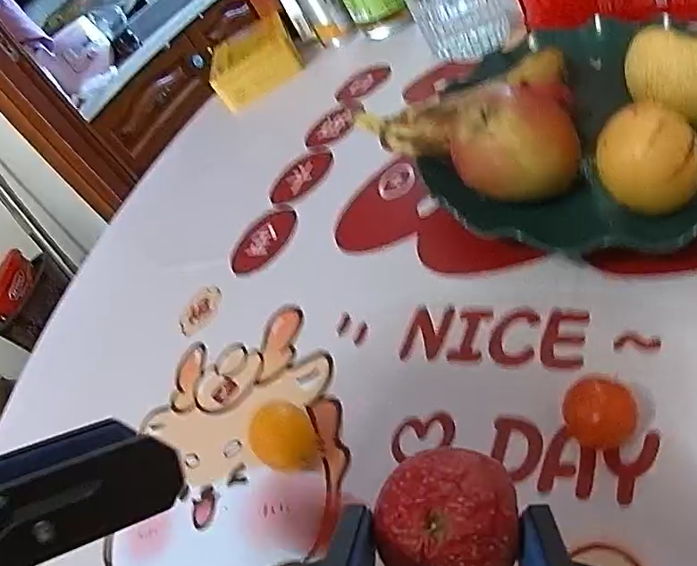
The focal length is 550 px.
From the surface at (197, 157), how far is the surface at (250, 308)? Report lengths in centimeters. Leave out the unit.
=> 30.1
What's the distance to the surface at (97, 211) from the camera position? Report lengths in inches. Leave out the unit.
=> 52.3
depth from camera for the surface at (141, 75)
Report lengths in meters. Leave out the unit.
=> 1.389
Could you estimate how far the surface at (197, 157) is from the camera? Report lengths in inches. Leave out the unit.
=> 23.1
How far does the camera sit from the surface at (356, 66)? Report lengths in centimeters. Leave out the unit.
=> 53.9
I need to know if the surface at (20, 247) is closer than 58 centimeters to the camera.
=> no
